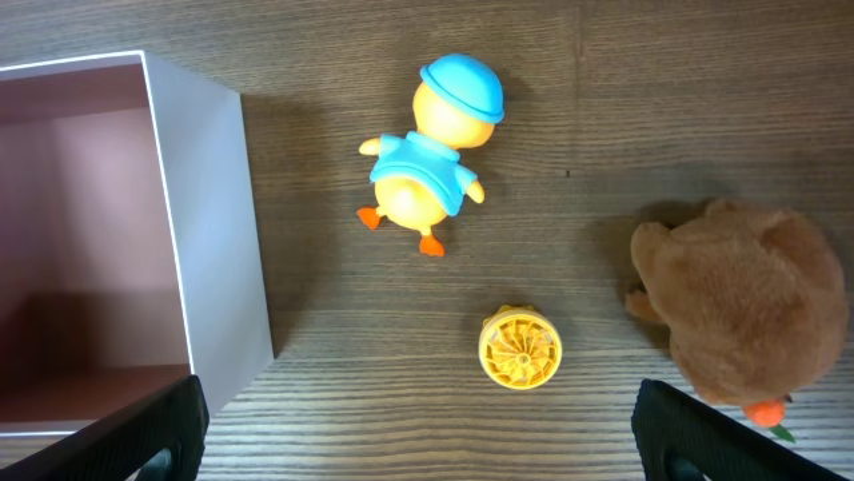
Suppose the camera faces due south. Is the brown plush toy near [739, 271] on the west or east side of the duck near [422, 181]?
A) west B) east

A

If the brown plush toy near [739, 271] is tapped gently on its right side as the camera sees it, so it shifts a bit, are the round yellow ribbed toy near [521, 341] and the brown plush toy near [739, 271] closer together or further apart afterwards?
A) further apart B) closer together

B

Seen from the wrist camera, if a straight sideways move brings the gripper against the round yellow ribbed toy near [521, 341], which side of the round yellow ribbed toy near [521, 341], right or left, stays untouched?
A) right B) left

A

